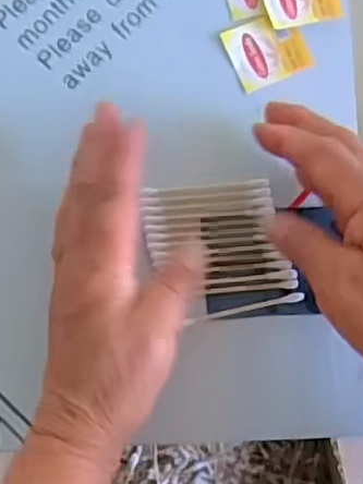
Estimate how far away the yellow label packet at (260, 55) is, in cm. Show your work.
Endpoints: (231, 65), (301, 34)
Real span ≈ 4.5 cm
Span in the image = √((301 - 231)² + (65 - 34)²) = 77 px
Focal length ≈ 700 px
Depth = focal length · real span / span in the image = 700 · 4.5 / 77 = 40.9 cm
